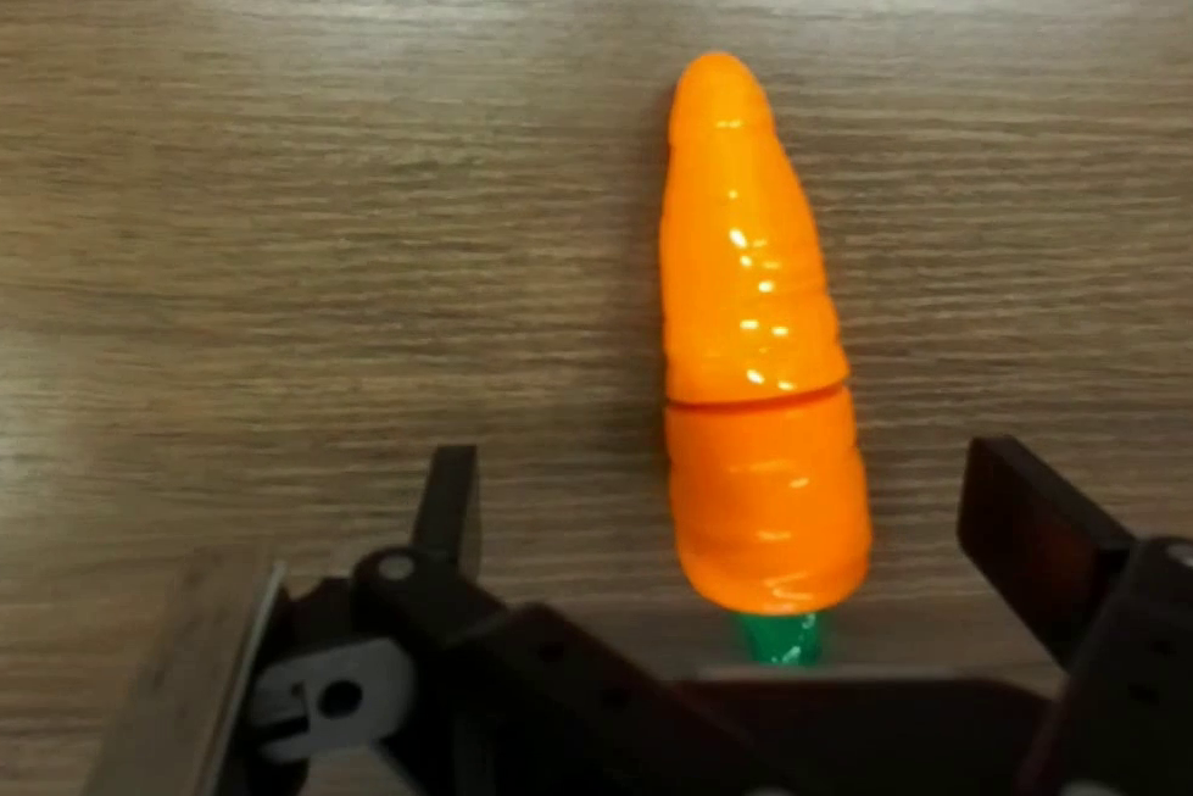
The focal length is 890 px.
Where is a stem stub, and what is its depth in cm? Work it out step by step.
Location: (784, 638)
Endpoints: (745, 639), (826, 639)
Size in the image = 826 − 745 = 81 px
Physical size ≈ 1.4 cm
Distance from the camera = focal length × physical size / size in the image = 890 × 1.4 / 81 = 15.4 cm
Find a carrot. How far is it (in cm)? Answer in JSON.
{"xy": [754, 306], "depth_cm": 14.7}
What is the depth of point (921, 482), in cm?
19.2
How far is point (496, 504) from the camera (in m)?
0.189
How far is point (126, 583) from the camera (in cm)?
18.9
